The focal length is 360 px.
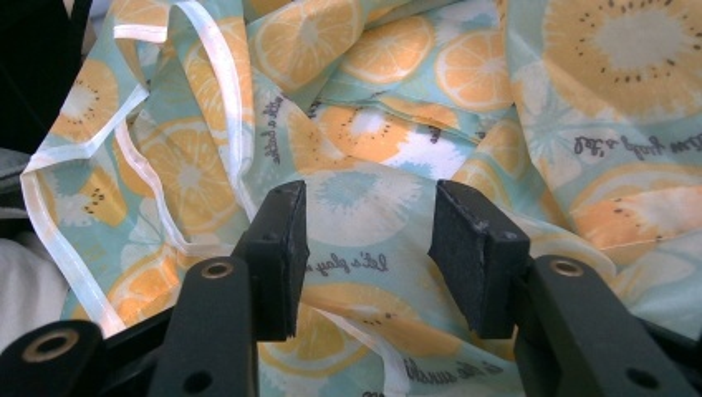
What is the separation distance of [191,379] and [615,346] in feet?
0.185

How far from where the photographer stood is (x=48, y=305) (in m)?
0.200

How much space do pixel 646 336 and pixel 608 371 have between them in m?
0.011

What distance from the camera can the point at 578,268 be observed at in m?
0.067

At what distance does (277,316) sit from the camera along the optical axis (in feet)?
0.253

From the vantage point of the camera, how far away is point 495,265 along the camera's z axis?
0.234 ft

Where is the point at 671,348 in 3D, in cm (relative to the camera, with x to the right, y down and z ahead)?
(5.1, 2.4, 5.7)

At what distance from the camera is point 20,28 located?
283 millimetres

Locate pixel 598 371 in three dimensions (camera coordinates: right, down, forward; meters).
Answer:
(0.031, 0.022, 0.045)

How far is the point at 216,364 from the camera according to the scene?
0.047 meters

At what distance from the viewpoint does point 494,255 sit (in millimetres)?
71

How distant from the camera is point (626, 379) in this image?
0.044 metres

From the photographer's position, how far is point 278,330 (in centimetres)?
7.8

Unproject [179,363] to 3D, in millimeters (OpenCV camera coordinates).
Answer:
(-23, 22, 47)

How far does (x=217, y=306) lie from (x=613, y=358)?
5.7 cm
